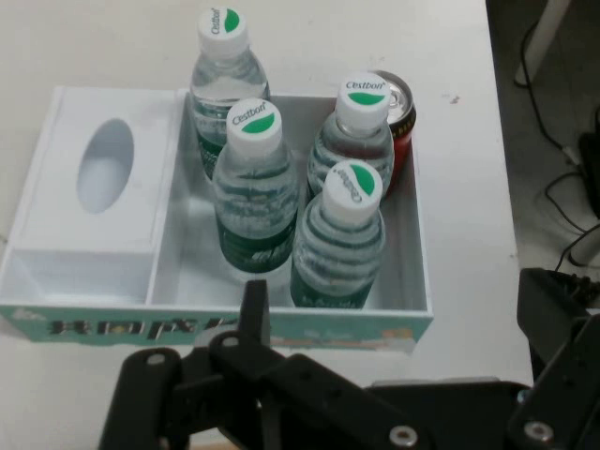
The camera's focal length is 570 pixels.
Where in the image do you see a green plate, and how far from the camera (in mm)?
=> This photo doesn't show any green plate.
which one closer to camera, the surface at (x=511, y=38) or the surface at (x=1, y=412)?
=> The surface at (x=1, y=412).
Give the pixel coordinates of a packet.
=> No packet in view, so I can't say.
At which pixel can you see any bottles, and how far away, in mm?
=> (x=254, y=187), 351 millimeters
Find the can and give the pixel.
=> (x=402, y=104)
